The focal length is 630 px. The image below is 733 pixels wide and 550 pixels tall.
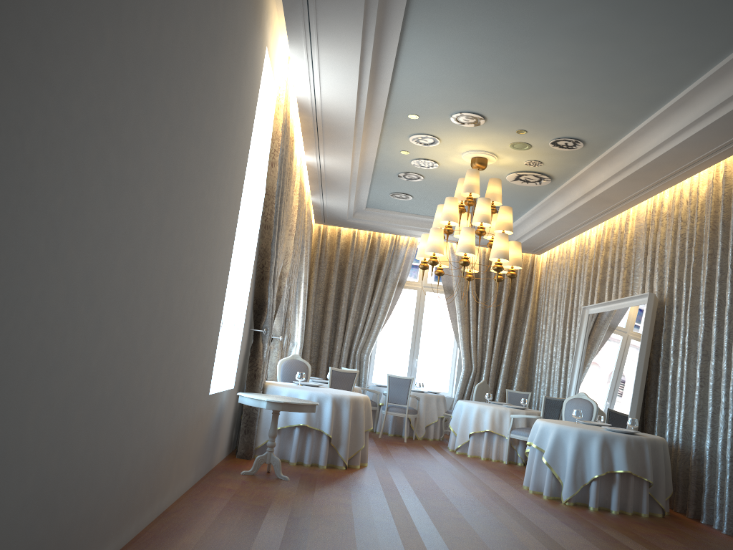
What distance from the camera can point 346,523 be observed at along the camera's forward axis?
4848mm

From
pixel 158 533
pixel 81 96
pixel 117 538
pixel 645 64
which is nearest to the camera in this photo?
pixel 81 96

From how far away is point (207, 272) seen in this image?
15.8 ft

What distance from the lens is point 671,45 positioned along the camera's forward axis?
5.59m

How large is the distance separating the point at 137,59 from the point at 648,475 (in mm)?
6522

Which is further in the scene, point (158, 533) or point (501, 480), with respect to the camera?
point (501, 480)

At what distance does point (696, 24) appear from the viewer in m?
5.24

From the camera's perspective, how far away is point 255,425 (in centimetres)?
717

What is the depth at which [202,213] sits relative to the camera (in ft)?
14.5

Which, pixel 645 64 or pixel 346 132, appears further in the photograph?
pixel 346 132

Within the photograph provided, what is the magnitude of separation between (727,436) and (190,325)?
5.60 m

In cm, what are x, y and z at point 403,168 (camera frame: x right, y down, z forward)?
(58, -167, 1000)

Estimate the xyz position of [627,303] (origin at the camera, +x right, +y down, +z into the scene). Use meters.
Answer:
(3.70, 0.40, 9.01)

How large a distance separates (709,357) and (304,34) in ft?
18.7

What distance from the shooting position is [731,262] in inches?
278

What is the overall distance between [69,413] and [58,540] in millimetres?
562

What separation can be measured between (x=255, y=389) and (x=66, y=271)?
16.6ft

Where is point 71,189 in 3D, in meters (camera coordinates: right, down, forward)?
(-1.09, -0.32, 2.36)

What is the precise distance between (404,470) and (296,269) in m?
3.91

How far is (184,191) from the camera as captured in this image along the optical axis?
3881mm

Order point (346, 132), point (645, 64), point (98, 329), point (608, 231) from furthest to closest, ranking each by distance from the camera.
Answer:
point (608, 231) > point (346, 132) > point (645, 64) > point (98, 329)

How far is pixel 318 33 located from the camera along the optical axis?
5.68 meters

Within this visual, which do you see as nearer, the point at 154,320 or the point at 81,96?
the point at 81,96
